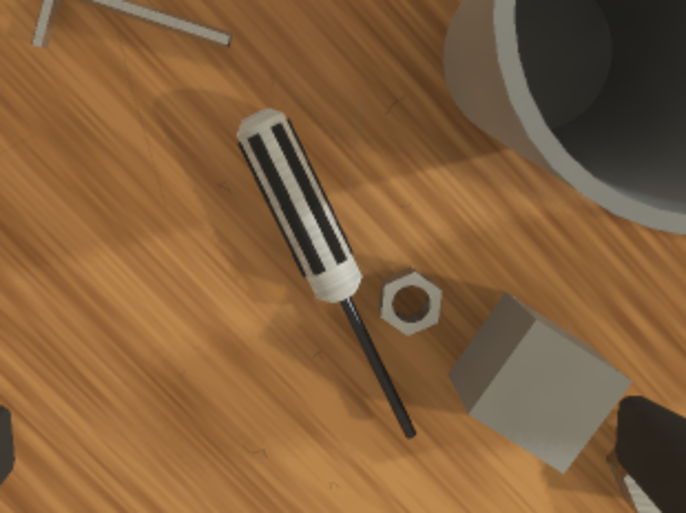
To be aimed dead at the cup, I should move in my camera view up.
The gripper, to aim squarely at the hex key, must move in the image up.
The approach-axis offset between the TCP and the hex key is 8.6 cm.
